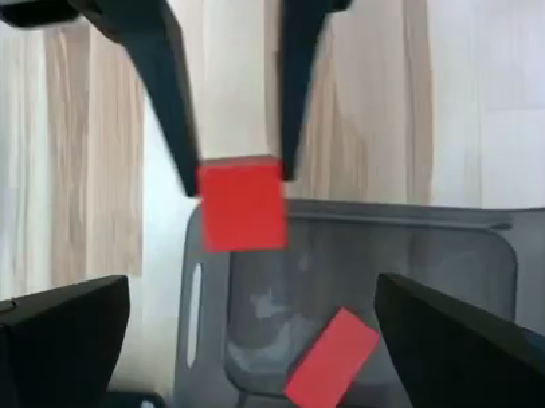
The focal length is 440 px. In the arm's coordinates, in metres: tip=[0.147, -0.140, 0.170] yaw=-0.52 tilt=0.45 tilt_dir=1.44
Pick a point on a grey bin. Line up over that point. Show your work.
Grey bin: pixel (529, 247)
Going straight down, the gripper lands at: (276, 265)
Gap right in the image ~ 0.152 m
Gap up in the image ~ 0.012 m
Image right, in the arm's axes = (cos(yaw), sin(yaw)) = (cos(-0.52), sin(-0.52)) = (0.868, -0.497)
Image up, in the arm's axes = (-sin(yaw), cos(yaw)) = (0.497, 0.868)
Move = gap right * image right + gap up * image up = 0.152 * (0.868, -0.497) + 0.012 * (0.497, 0.868) = (0.138, -0.065) m
Target = tip + move = (0.147, -0.140) + (0.138, -0.065) = (0.285, -0.205) m
Distance to move = sqrt(0.138**2 + (-0.065)**2) = 0.153 m
Lined up to begin with (within 0.02 m)? 0.153 >= 0.02, so no
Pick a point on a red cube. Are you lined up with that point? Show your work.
Red cube: pixel (242, 204)
Going straight down, the gripper lands at: (276, 265)
Gap right in the image ~ -0.006 m
Gap up in the image ~ 0.027 m
Image right, in the arm's axes = (cos(yaw), sin(yaw)) = (cos(-0.52), sin(-0.52)) = (0.868, -0.497)
Image up, in the arm's axes = (-sin(yaw), cos(yaw)) = (0.497, 0.868)
Move = gap right * image right + gap up * image up = -0.006 * (0.868, -0.497) + 0.027 * (0.497, 0.868) = (0.008, 0.026) m
Target = tip + move = (0.147, -0.140) + (0.008, 0.026) = (0.155, -0.114) m
Distance to move = sqrt(0.008**2 + 0.026**2) = 0.027 m
Lined up (within 0.02 m)? 0.027 >= 0.02, so no
